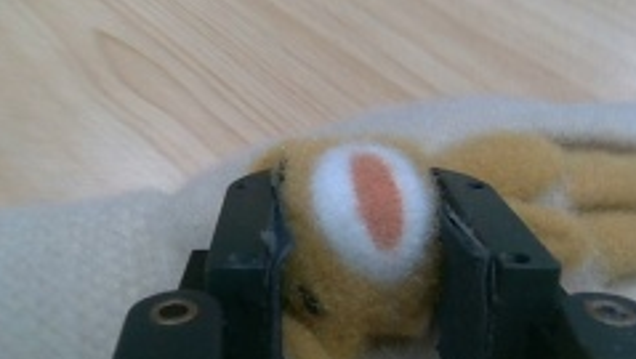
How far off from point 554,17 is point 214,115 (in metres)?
0.123

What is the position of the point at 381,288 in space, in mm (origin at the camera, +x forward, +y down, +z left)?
(93, 17, -10)

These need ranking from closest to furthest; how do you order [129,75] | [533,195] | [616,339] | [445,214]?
[616,339]
[445,214]
[533,195]
[129,75]

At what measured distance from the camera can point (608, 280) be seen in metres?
0.127

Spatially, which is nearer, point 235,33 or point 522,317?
point 522,317

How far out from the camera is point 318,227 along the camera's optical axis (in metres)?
0.095

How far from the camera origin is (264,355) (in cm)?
7.8

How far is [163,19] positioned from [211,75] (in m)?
0.030

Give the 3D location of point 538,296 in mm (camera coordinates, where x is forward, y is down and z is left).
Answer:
(74, 15, -28)

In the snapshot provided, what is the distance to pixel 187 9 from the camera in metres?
0.197

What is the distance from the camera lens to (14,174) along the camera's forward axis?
0.162m

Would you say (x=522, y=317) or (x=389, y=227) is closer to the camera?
(x=522, y=317)

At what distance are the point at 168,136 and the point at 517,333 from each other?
0.123 metres

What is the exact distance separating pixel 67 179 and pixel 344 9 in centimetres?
10.6

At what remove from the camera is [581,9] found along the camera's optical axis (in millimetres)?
206

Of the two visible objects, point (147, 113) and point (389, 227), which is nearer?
point (389, 227)

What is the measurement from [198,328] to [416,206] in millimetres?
45

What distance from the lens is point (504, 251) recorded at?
0.077 m

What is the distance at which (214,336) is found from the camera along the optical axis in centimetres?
6.5

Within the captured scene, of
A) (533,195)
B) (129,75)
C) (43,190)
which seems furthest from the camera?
(129,75)

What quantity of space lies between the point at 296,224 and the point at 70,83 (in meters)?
0.117

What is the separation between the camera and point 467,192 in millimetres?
96

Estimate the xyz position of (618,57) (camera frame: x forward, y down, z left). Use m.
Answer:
(0.195, -0.041, -0.100)
